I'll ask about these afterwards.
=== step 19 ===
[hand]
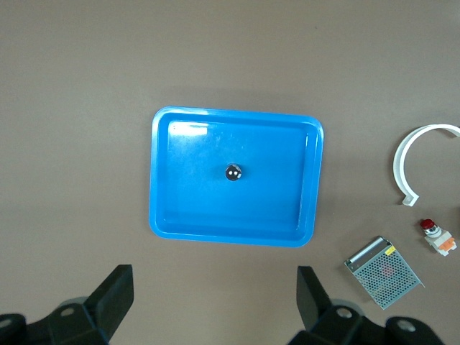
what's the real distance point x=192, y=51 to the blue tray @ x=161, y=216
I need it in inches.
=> 13.2
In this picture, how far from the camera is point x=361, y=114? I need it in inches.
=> 22.3
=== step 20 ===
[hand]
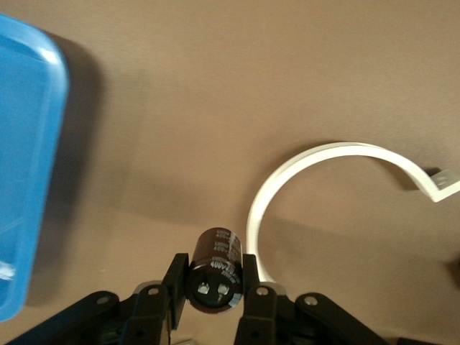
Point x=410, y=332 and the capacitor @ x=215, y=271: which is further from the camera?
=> point x=410, y=332
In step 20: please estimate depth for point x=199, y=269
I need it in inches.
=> 5.4
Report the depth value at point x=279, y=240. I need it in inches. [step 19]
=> 22.4
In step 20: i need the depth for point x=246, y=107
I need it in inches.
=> 8.9
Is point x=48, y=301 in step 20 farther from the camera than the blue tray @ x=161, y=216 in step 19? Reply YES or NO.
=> NO
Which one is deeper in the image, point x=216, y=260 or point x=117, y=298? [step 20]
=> point x=216, y=260
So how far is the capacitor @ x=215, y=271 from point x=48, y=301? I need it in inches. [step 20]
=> 9.7
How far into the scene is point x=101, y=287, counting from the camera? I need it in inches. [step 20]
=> 10.8
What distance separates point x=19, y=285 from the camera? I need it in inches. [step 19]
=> 23.8
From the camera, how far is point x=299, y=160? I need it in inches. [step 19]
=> 22.7
